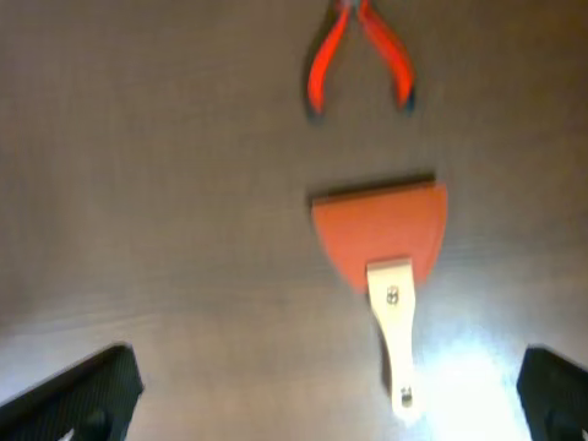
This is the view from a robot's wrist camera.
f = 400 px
Prompt: How far back from the lens is the surface at (371, 55), in cm?
Response: 28.2cm.

Prompt: The surface at (551, 404) vs the surface at (581, 255): is the first one farther from the camera? (Y/N)
Response: N.

Prompt: Give me the depth of the surface at (295, 339). [cm]
Response: 32.3cm.

Prompt: Estimate how far the surface at (371, 55) lies from the surface at (287, 338) in the physical scene. [cm]
Response: 22.7cm.

Prompt: If I'm looking through this camera, how far away is the surface at (361, 360), in cm?
Response: 32.1cm.

Prompt: How much distance separates the camera from the surface at (407, 349), in cm?
Response: 30.1cm.

Prompt: What's the range from the camera to the surface at (287, 338), in cm?
Response: 32.4cm.

Prompt: Distance between the surface at (407, 349) and the surface at (551, 404) please
[cm]
Response: 23.5cm.

